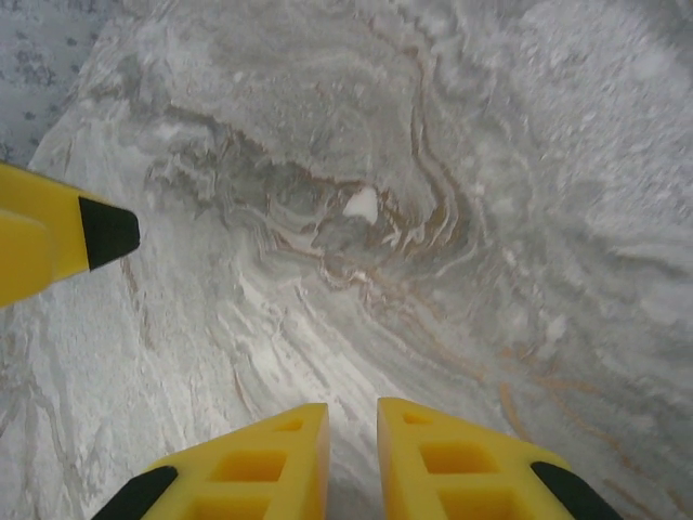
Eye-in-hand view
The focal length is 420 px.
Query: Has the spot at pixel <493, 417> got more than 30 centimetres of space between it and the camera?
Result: no
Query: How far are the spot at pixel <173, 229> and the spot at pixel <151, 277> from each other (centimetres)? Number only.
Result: 3.7
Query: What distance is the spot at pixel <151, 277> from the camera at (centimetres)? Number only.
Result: 29.3
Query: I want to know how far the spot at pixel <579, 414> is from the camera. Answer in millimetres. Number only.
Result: 134
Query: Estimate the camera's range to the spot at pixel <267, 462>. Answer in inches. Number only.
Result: 2.8
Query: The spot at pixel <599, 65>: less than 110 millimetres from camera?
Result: no
